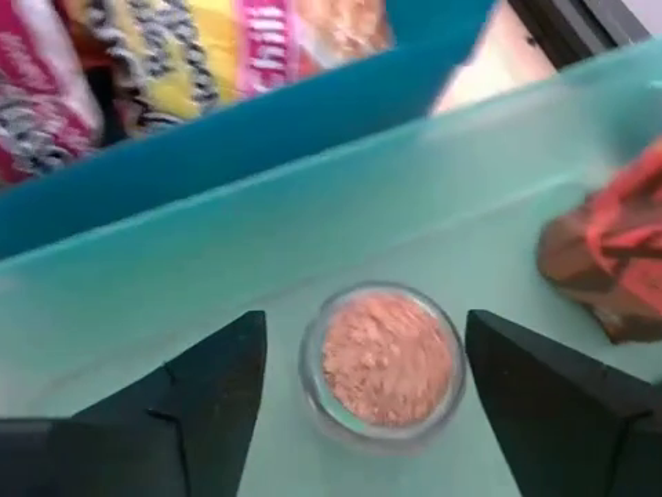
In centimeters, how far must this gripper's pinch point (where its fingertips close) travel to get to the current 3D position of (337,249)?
5.4

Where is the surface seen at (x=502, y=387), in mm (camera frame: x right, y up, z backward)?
(34, -28, -88)

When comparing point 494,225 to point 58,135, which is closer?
point 58,135

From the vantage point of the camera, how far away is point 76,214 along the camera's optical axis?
0.373 feet

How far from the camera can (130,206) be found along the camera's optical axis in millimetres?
122

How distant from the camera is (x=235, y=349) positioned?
0.081 m

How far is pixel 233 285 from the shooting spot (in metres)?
0.153

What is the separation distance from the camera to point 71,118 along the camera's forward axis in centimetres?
11.6

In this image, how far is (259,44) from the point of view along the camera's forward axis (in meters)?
0.135

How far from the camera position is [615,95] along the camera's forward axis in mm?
133

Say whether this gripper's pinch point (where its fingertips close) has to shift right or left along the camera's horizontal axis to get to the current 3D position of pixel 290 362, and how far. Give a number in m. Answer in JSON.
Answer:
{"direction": "left", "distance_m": 0.022}

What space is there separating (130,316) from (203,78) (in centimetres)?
7.9

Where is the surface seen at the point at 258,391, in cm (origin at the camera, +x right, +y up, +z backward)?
(-1.6, -3.1, -9.6)

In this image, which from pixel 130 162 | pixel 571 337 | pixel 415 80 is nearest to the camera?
pixel 130 162

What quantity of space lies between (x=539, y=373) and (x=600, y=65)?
0.300ft

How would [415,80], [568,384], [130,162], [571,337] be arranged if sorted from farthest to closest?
[571,337]
[415,80]
[130,162]
[568,384]

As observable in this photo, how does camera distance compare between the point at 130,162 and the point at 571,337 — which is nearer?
the point at 130,162

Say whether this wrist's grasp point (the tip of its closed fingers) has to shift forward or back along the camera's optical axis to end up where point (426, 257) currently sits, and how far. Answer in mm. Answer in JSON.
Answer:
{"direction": "forward", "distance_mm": 54}

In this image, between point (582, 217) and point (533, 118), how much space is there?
3.6cm

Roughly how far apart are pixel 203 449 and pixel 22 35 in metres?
0.098

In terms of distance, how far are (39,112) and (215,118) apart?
45mm

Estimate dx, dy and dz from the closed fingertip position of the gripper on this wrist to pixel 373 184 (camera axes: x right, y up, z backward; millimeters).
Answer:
(4, 39, -25)

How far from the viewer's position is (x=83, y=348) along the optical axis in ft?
0.467

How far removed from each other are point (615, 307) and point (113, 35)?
166 mm

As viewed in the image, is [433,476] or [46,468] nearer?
[46,468]

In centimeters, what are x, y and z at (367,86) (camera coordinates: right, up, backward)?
(1.0, 4.4, -12.2)

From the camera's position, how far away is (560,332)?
15.3cm
